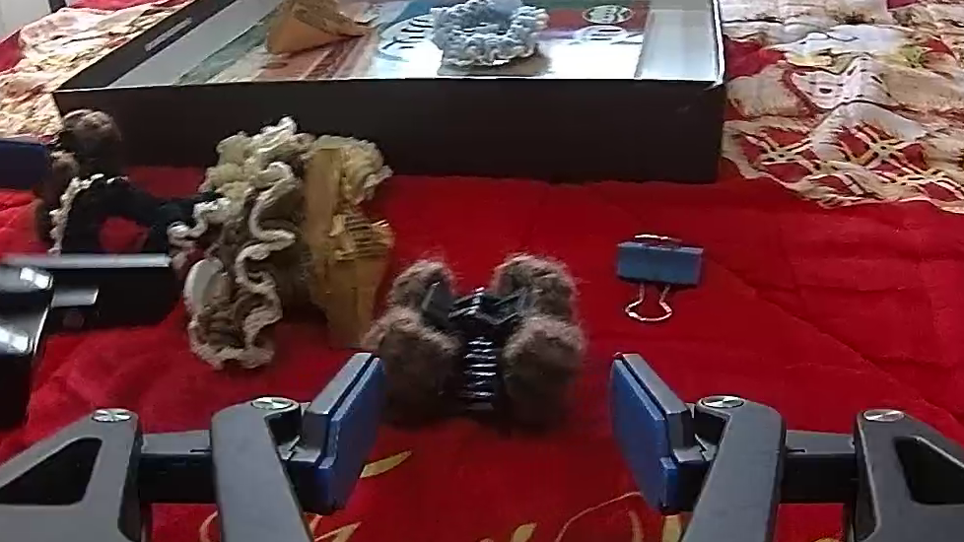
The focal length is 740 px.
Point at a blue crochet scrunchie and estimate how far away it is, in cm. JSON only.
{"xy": [495, 31], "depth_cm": 40.2}
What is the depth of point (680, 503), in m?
0.09
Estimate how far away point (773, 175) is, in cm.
27.0
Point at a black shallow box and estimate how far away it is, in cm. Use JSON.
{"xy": [654, 123], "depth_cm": 26.1}
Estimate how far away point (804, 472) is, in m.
0.08
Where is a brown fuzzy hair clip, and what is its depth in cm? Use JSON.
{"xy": [501, 351], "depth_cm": 17.3}
